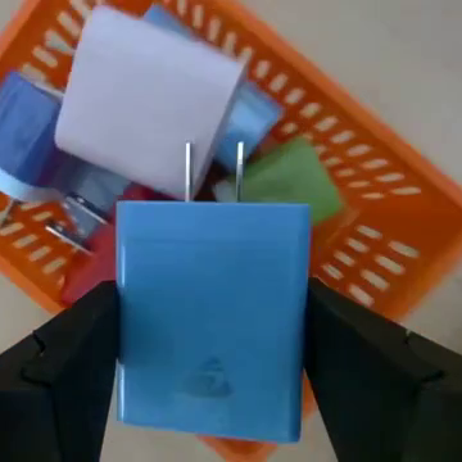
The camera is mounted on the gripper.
Operator: Can you estimate how wide the pink block @ (143, 109) actually is in centimeters?
Robot: 4.2 centimetres
Operator: Can you measure the blue plug block @ (211, 315) to the pink block @ (143, 109) in centimeters?
Robot: 5.6 centimetres
